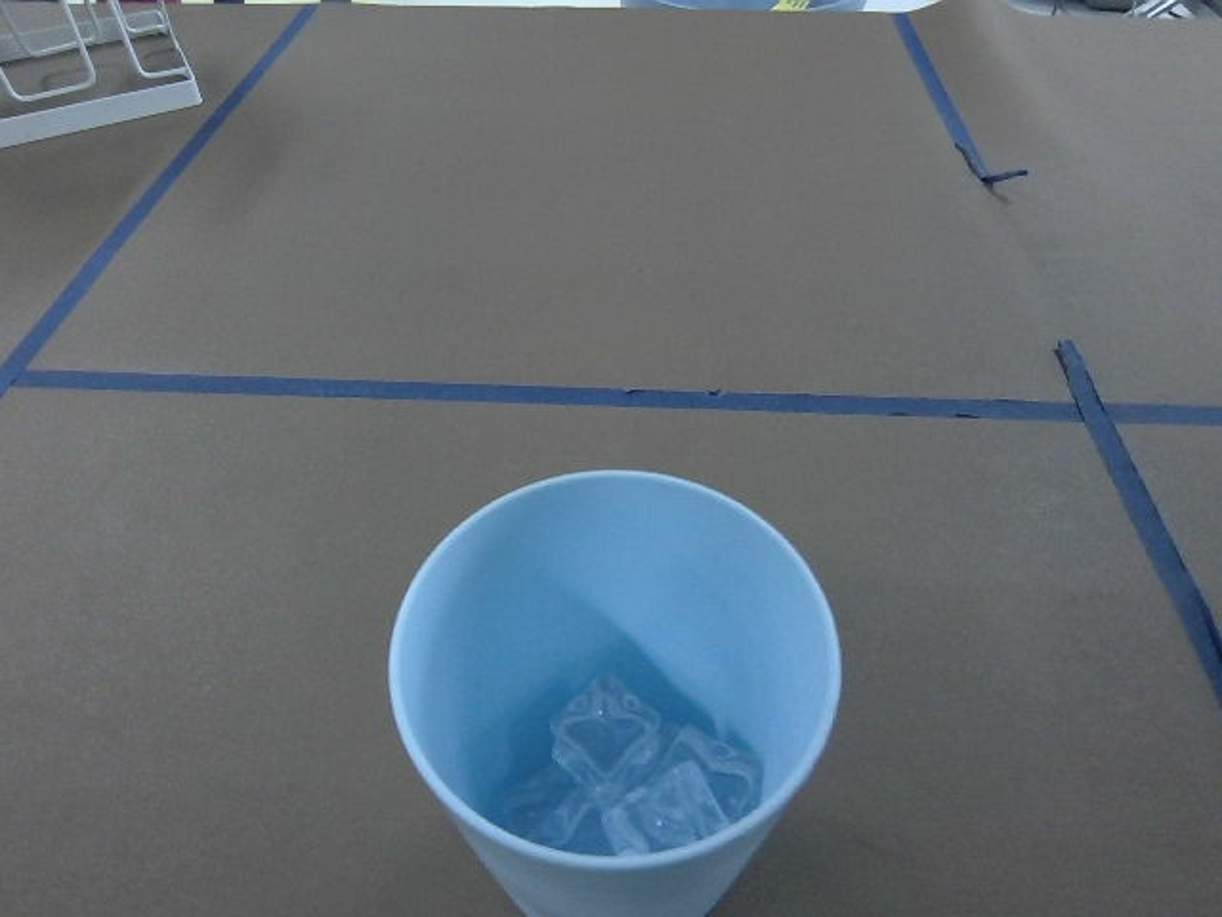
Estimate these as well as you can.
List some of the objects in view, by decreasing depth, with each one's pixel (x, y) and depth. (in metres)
- white wire rack: [65, 67]; 0.531 m
- clear ice cube: [550, 809]; 0.195 m
- clear ice cube: [606, 738]; 0.194 m
- light blue cup: [674, 587]; 0.192 m
- clear ice cube: [734, 776]; 0.189 m
- clear ice cube: [678, 807]; 0.180 m

